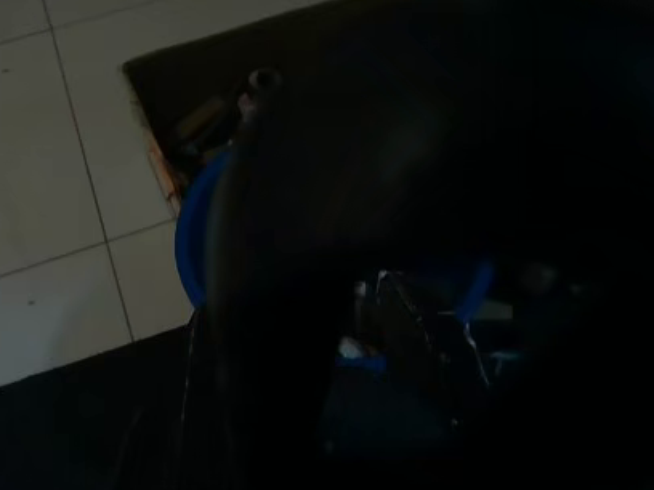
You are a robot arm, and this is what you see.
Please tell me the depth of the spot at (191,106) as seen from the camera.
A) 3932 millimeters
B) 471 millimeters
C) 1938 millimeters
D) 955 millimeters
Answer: D)
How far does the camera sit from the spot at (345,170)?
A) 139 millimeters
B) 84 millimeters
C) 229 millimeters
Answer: B)
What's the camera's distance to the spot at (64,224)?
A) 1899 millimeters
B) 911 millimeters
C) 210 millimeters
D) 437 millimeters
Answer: B)
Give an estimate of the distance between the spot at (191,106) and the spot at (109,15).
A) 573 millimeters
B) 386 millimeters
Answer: B)
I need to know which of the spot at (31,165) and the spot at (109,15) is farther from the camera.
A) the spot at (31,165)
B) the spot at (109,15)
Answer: B)
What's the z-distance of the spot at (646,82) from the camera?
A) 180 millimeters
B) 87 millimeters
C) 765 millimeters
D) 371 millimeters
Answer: B)
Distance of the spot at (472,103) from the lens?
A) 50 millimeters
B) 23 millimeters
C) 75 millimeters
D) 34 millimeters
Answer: C)
